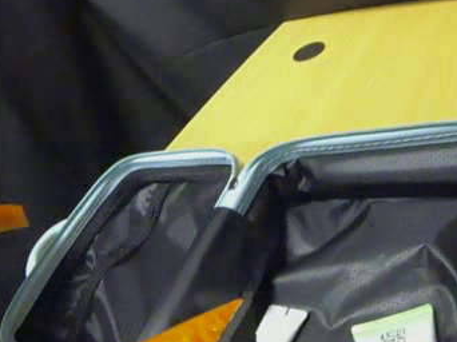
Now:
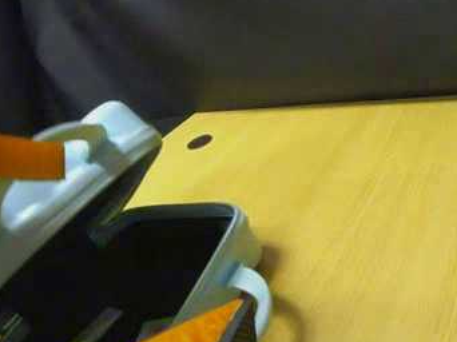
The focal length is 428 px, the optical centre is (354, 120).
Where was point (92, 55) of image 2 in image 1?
out of view
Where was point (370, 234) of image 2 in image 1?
out of view
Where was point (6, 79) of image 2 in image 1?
[39, 16]
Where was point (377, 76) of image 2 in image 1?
out of view
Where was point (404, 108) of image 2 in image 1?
out of view
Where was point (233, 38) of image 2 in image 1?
out of view
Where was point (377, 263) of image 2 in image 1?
out of view
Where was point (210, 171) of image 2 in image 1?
[355, 90]
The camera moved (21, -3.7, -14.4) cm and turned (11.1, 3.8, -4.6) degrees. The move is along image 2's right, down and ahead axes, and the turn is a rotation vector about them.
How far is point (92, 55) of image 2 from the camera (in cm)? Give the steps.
In image 1: out of view, so can't triangulate
Depth ~ 88.1 cm
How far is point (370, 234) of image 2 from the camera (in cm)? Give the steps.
In image 1: out of view, so can't triangulate
Depth ~ 48.3 cm
